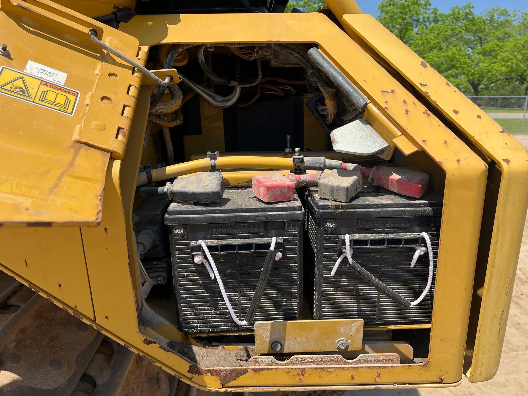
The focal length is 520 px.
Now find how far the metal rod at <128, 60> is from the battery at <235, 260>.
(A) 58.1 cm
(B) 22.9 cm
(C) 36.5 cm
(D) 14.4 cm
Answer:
(C) 36.5 cm
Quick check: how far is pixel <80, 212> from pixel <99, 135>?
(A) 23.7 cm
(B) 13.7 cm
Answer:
(B) 13.7 cm
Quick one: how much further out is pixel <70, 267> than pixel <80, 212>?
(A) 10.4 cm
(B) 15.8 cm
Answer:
(A) 10.4 cm
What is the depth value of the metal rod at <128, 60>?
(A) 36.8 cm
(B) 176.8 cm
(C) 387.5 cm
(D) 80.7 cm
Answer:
(D) 80.7 cm
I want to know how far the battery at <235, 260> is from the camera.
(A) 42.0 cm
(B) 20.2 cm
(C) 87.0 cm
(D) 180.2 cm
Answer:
(C) 87.0 cm
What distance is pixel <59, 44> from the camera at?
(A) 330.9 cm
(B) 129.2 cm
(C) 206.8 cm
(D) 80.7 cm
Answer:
(D) 80.7 cm
